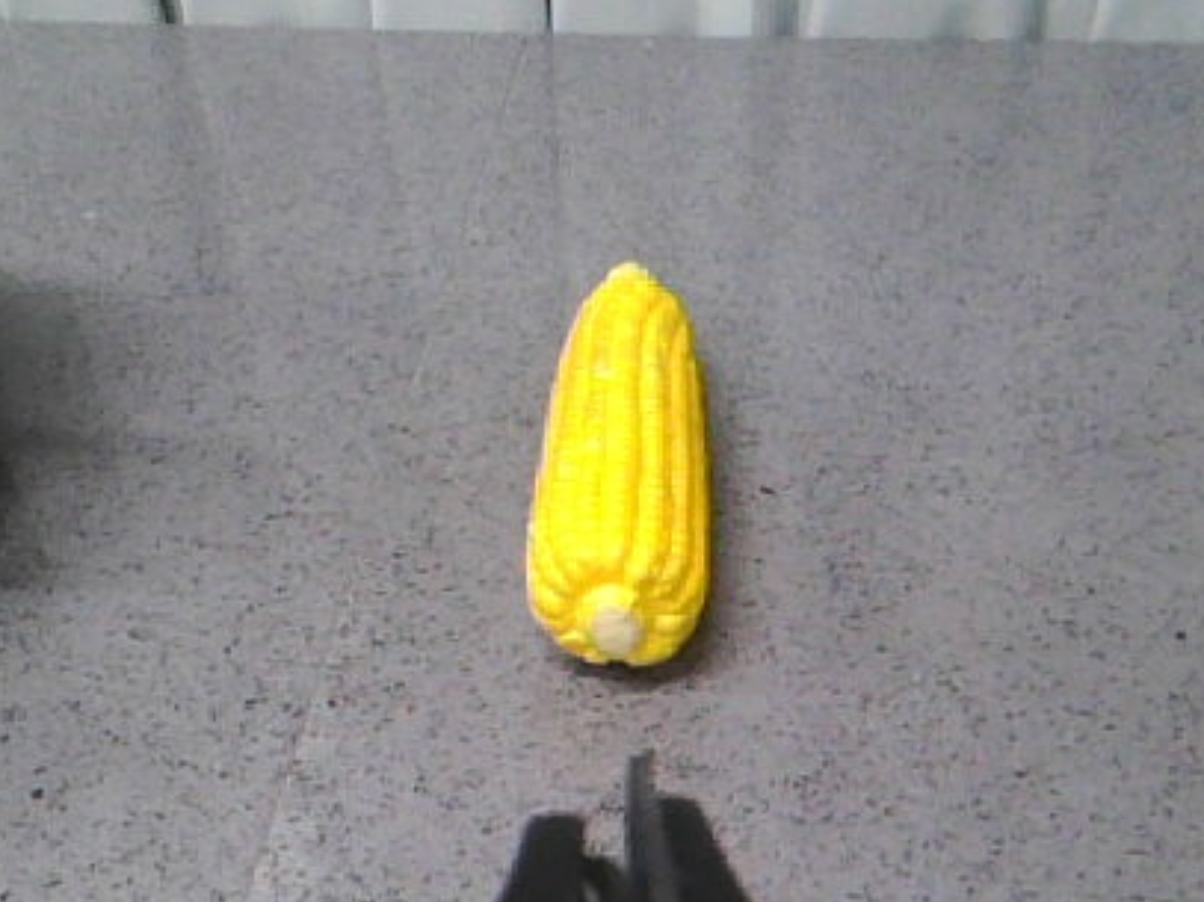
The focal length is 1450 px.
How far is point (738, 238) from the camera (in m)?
0.578
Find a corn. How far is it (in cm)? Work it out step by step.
Position in the image: (622, 483)
Endpoints: (539, 464), (708, 464)
Size in the image = 708 − 539 = 169 px
Physical size ≈ 4.9 cm
Distance from the camera = focal length × physical size ÷ size in the image = 1450 × 4.9 ÷ 169 = 42.0 cm
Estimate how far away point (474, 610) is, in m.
0.419
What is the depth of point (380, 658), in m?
0.405
